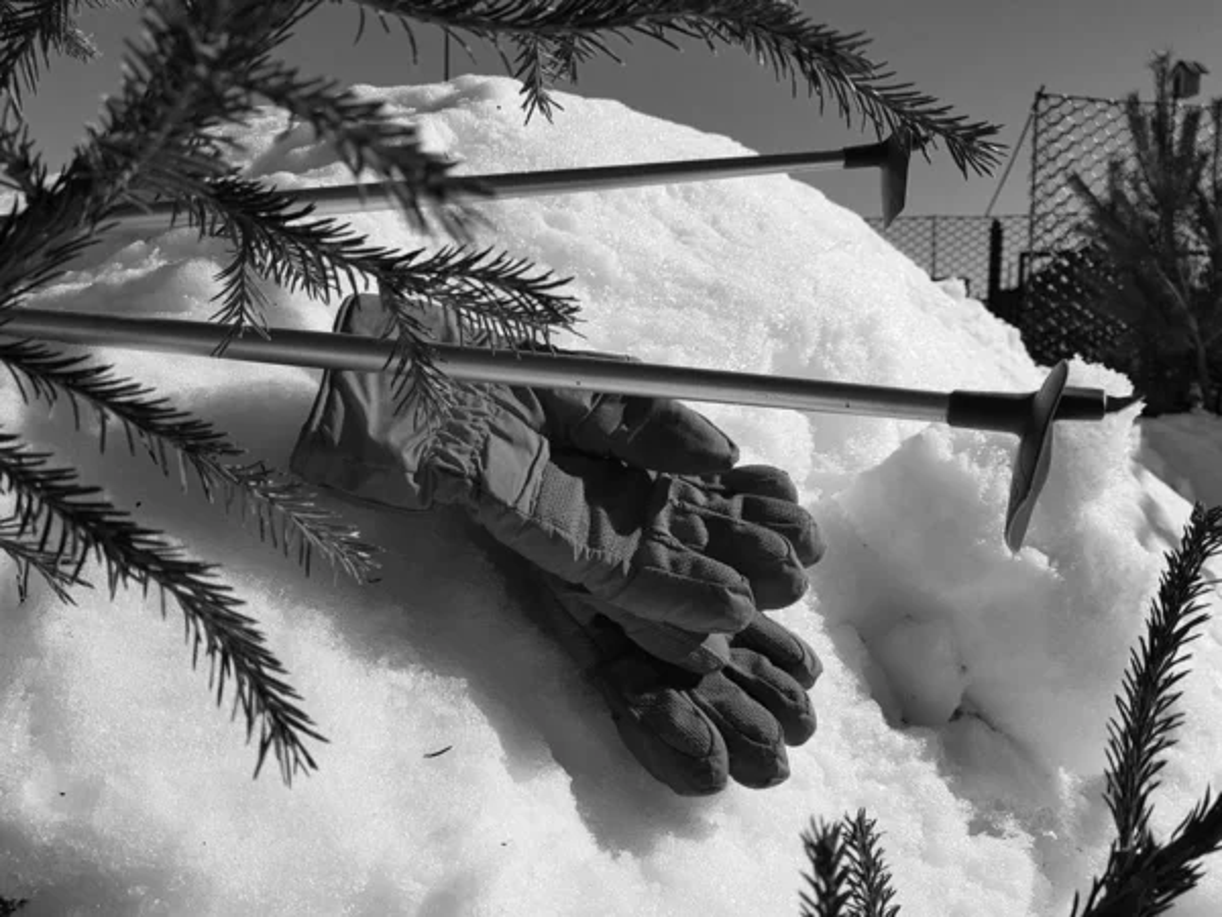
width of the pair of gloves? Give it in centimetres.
Approximately 13.5 centimeters.
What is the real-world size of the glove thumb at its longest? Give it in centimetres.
Roughly 10.5 centimeters.
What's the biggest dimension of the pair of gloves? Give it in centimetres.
I make the pair of gloves about 31.4 centimeters.
